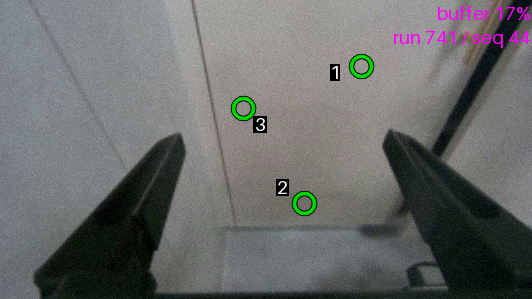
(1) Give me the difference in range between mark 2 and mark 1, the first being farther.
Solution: 24.4 centimetres
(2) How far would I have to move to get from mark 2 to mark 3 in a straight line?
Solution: 30.0 centimetres
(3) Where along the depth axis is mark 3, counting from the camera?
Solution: 41.8 centimetres
